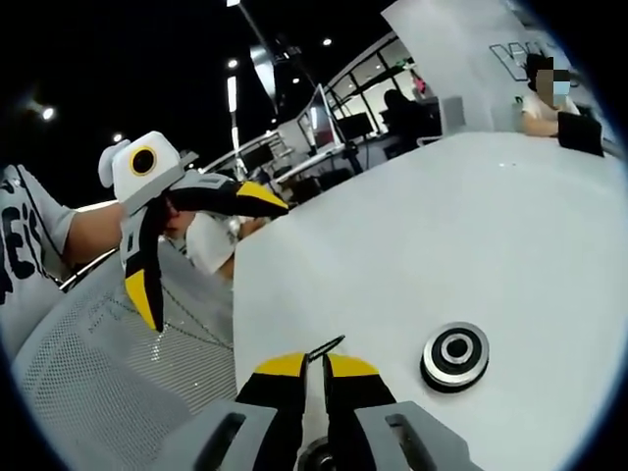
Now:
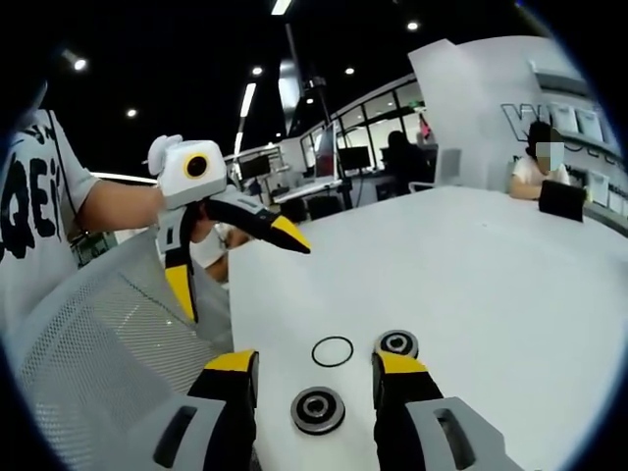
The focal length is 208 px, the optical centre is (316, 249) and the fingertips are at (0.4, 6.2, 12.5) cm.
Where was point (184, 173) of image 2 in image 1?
[133, 172]
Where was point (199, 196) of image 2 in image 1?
[157, 191]
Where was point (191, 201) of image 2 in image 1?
[150, 199]
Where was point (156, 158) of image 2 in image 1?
[104, 169]
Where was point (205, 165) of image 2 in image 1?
[152, 157]
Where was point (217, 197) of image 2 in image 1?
[176, 186]
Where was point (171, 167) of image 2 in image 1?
[118, 171]
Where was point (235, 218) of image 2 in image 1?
[201, 201]
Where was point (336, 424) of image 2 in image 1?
out of view
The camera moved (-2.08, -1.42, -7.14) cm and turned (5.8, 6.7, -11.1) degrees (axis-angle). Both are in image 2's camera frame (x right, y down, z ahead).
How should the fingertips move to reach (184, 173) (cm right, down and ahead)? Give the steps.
Same point in image 1: (133, 172)
Lens distortion: too large to triangulate
Estimated depth ≈ 16.7 cm
Right of the camera ≈ -13.1 cm
Down from the camera ≈ -7.6 cm
Offset = (right, down, depth) − fingertips = (-13.1, -7.6, 16.7) − (0.4, 6.2, 12.5) = (-13.5, -13.8, 4.2) cm
If I closed now, would that point be between the fingertips? no
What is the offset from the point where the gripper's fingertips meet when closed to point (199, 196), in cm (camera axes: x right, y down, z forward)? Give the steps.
Same point in image 1: (157, 191)
Lens distortion: too large to triangulate
Estimated depth ≈ 19.7 cm
Right of the camera ≈ -12.7 cm
Down from the camera ≈ -5.8 cm
Offset = (right, down, depth) − fingertips = (-12.7, -5.8, 19.7) − (0.4, 6.2, 12.5) = (-13.1, -12.0, 7.2) cm
If I closed now, would that point be between the fingertips? no
